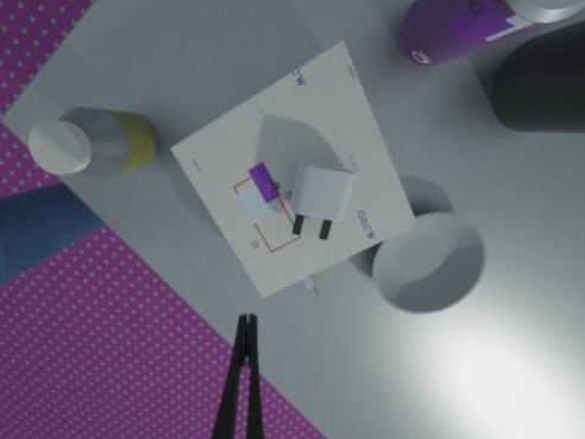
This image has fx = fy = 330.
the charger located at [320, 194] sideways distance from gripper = right by 4.9 cm
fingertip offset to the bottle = left by 9.9 cm, then up by 8.9 cm, then forward by 6.5 cm
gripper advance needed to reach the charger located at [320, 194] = 8.6 cm
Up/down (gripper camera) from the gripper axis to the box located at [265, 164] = up
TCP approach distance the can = 5.4 cm
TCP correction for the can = right by 12.2 cm, then up by 15.5 cm
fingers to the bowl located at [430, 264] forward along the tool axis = 16.0 cm
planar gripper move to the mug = right by 20.2 cm, then up by 12.7 cm
